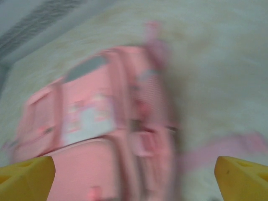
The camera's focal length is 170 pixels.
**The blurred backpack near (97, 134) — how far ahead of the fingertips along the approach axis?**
About 0.144 metres along the axis.

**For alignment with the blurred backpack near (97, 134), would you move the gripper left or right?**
My answer: left.

